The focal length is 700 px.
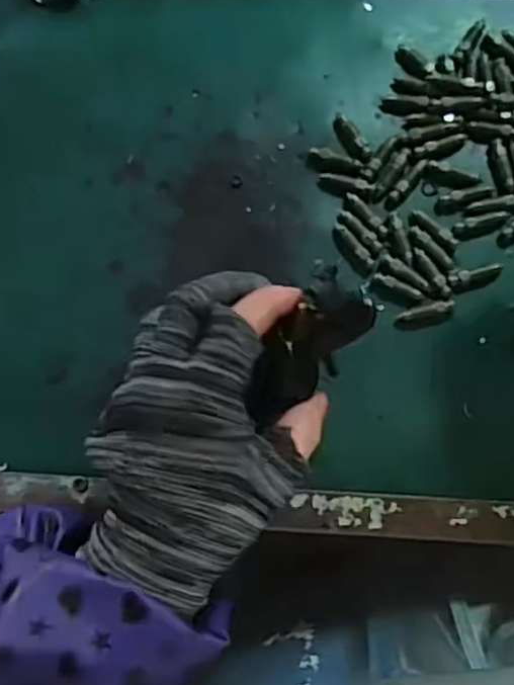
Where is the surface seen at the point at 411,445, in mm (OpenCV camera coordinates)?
(75, 50, 340)

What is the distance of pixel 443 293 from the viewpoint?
0.347 m

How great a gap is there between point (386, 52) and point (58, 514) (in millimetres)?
286

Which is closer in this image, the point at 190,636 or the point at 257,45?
the point at 190,636

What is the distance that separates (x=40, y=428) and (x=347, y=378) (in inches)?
6.12

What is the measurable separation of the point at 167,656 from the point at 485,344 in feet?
0.683

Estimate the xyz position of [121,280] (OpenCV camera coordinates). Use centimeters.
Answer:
(-7.0, -3.2, 35.8)

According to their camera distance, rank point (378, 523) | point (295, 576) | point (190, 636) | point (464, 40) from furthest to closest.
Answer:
point (295, 576) → point (464, 40) → point (378, 523) → point (190, 636)

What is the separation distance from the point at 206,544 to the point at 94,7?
29.8cm

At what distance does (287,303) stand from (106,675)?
14.9cm

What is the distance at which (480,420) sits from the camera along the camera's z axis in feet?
1.113

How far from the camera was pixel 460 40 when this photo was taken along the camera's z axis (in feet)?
1.209

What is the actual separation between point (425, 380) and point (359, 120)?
14.0cm

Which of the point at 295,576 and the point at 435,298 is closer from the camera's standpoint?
the point at 435,298

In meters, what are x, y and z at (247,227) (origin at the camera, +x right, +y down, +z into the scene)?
(-0.005, -0.060, 0.361)

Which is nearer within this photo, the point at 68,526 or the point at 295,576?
the point at 68,526

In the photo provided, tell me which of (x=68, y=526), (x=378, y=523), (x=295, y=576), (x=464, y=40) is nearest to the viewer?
(x=68, y=526)

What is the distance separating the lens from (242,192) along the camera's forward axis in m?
0.364

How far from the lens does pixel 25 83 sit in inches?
15.07

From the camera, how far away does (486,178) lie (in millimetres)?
359

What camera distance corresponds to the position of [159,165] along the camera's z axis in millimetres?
369

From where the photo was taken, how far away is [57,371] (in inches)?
13.97

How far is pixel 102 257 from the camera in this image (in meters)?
0.362
